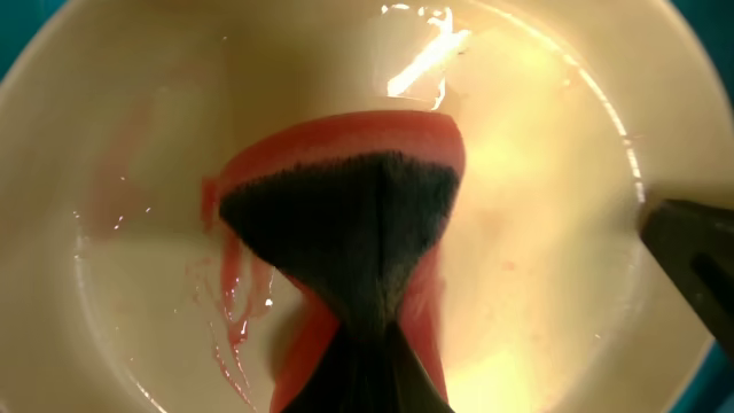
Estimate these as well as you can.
* **measured depth of the spot at column 496, row 140:** 10 cm
* **the spot at column 494, row 110 z-depth:** 9 cm
* **estimated depth of the spot at column 646, row 172:** 11 cm
* **the spot at column 544, row 359 vs the spot at column 674, row 110 closest:** the spot at column 674, row 110
